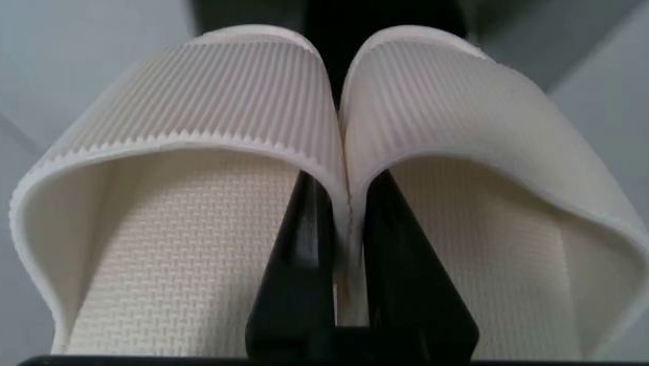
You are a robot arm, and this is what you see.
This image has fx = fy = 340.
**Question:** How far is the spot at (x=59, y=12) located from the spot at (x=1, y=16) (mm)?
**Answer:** 45 mm

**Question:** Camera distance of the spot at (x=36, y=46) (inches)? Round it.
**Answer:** 10 in

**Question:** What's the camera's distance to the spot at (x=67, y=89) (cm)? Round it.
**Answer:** 29 cm

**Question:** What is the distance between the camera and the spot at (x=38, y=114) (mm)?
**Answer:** 325 mm

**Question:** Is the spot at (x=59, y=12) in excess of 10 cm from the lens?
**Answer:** Yes

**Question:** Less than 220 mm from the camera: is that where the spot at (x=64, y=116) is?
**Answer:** No

